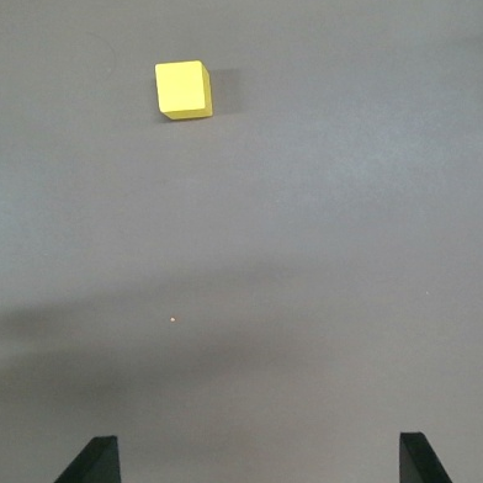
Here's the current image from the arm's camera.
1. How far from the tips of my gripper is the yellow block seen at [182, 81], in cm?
43.3 cm
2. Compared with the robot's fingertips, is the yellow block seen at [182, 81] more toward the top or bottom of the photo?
top
